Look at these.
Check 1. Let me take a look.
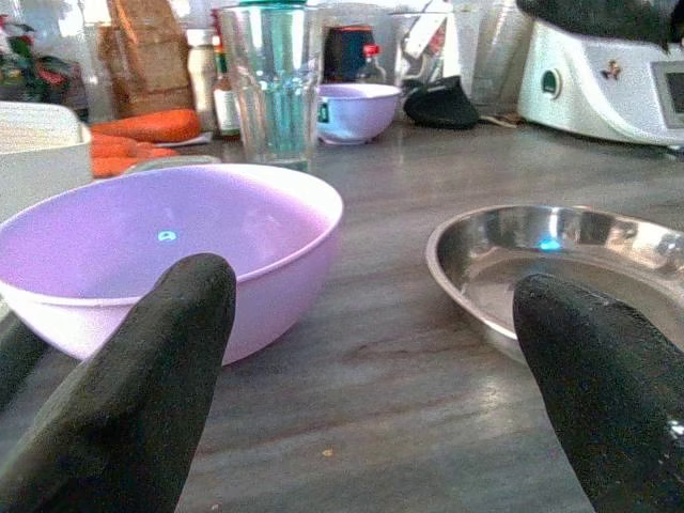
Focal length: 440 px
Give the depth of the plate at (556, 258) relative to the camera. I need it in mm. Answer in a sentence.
It's roughly 253 mm from the lens.
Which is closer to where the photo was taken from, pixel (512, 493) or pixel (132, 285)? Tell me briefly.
Looks like pixel (512, 493).
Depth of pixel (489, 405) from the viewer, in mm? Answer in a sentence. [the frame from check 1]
I'd say 172 mm.
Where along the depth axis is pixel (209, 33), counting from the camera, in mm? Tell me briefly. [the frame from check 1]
Depth: 552 mm.
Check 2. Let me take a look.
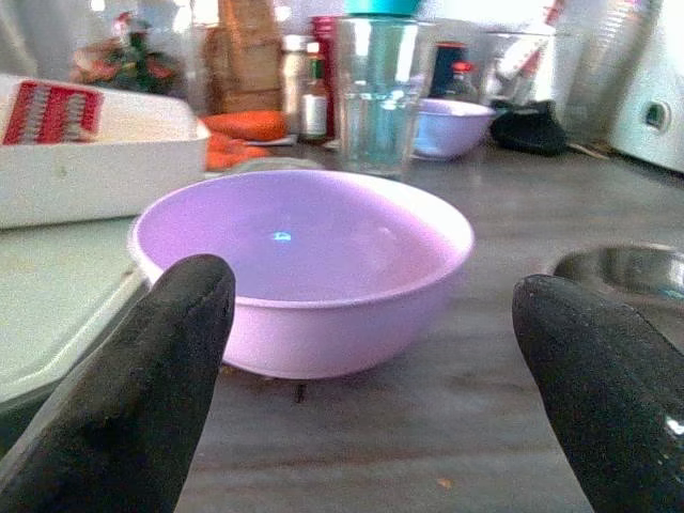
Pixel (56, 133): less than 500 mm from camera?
yes
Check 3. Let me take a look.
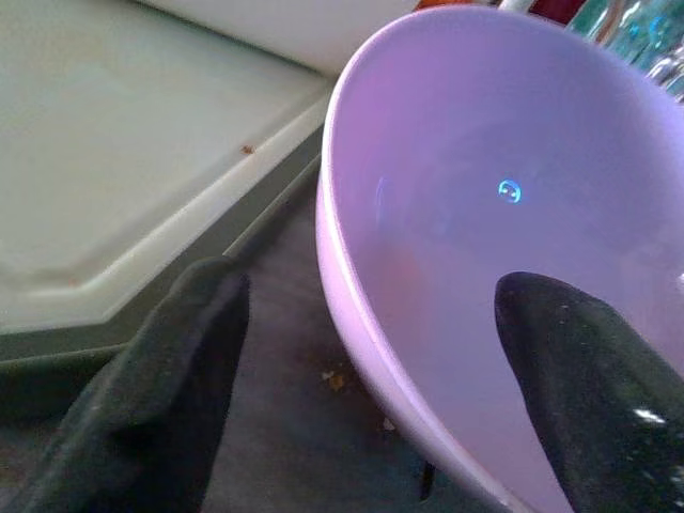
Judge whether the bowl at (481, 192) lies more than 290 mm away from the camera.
no
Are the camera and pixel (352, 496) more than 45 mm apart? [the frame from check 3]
yes
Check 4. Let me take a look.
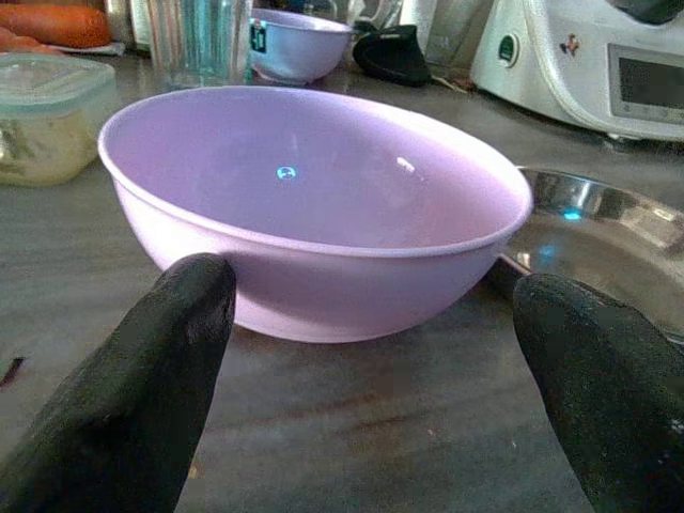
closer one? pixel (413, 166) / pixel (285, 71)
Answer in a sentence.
The closer one is pixel (413, 166).
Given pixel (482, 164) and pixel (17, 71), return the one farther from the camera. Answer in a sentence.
Pixel (17, 71) is deeper.
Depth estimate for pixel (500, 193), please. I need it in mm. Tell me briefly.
154 mm or so.
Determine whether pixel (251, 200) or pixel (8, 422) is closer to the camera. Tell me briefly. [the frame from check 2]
pixel (8, 422)
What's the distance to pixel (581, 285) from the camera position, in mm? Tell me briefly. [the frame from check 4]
Estimated at 87 mm.
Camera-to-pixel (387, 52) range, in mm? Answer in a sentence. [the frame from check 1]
It's 662 mm away.
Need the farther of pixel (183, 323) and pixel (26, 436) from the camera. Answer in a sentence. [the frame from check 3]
Pixel (26, 436) is the more distant one.
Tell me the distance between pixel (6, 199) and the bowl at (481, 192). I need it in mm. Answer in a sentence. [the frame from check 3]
It's about 147 mm.
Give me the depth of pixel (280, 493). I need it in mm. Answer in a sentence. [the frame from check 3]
It's about 104 mm away.
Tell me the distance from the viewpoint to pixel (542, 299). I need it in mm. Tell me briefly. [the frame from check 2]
Depth: 91 mm.
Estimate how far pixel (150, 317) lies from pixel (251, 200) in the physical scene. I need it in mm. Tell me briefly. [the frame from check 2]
Best guess: 174 mm.
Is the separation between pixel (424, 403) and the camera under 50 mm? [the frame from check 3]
no
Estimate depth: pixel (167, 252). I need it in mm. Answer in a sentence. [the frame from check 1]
It's about 241 mm away.
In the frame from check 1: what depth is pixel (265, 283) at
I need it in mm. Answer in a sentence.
Its depth is about 144 mm.
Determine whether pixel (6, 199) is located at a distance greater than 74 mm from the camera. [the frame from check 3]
yes
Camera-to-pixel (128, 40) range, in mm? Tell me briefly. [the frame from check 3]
Depth: 165 mm.
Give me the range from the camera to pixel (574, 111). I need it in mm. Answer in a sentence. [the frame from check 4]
The camera is 459 mm from pixel (574, 111).
